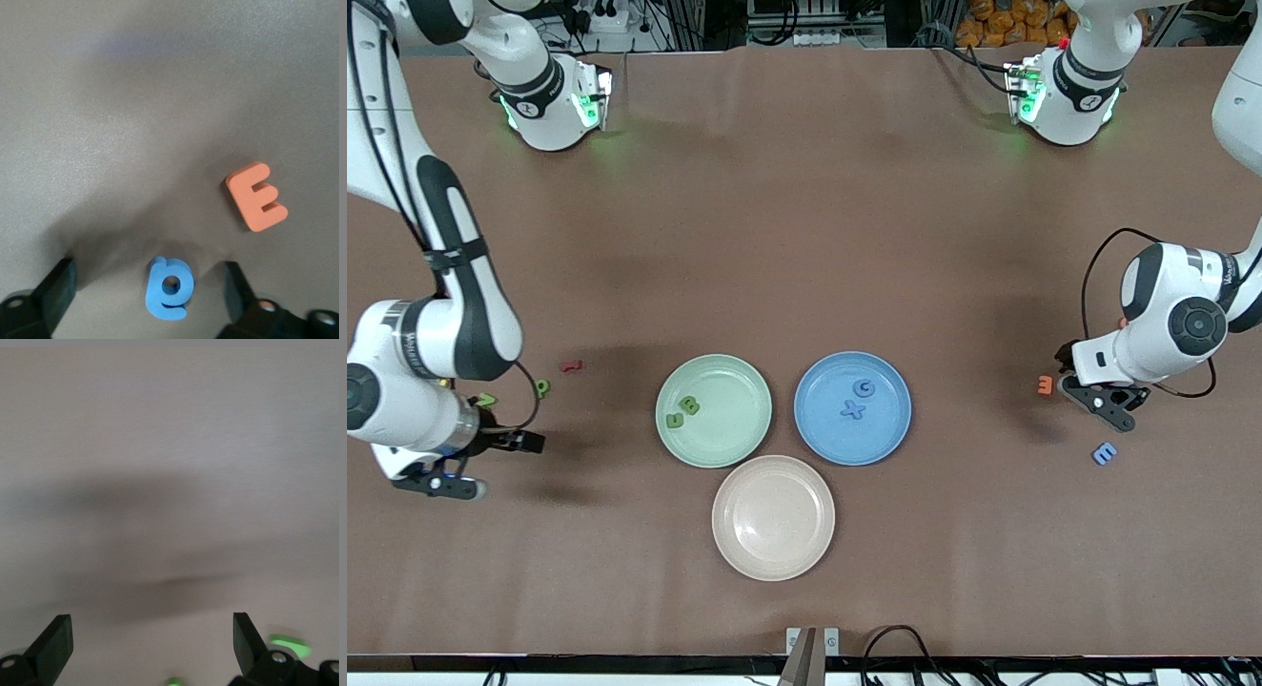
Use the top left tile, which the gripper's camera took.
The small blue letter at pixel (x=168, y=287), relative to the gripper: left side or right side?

My answer: right.

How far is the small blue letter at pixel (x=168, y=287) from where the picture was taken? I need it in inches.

Close to 5.9 inches.

